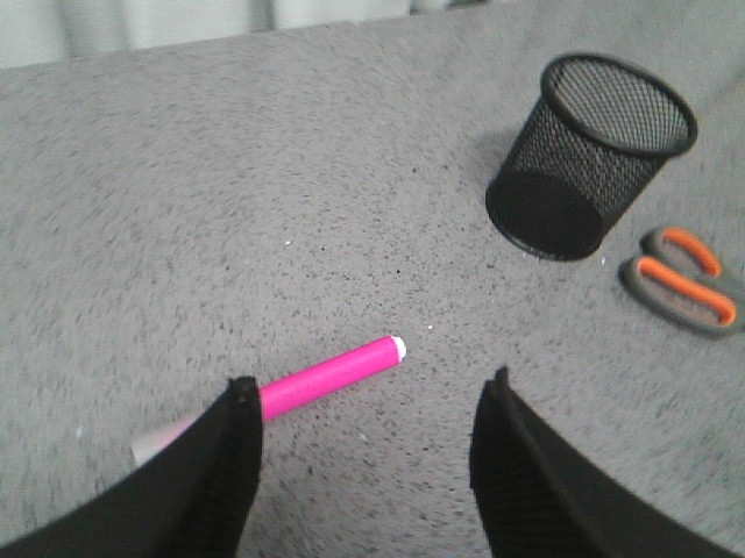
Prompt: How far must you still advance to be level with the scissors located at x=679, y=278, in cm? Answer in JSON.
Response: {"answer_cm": 22.7}

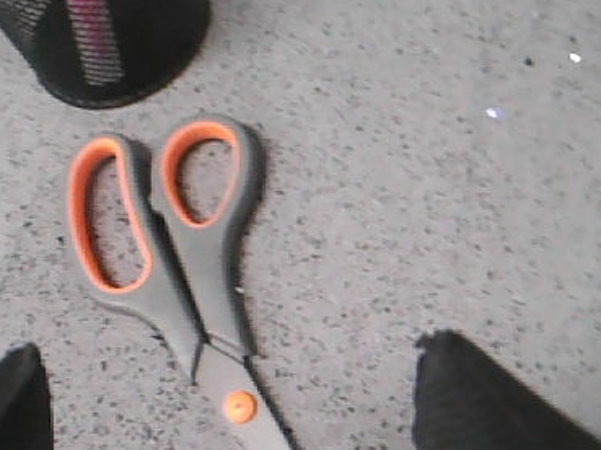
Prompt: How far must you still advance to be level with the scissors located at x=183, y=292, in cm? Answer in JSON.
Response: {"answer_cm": 14.4}

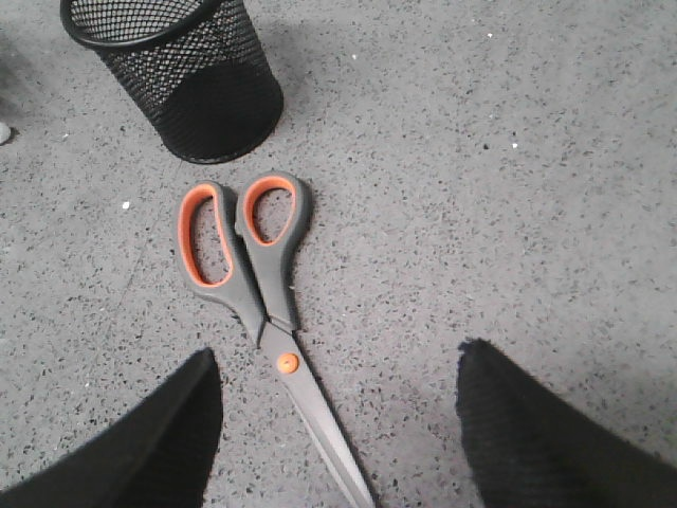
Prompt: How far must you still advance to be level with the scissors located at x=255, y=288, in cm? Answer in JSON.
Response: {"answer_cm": 14.5}

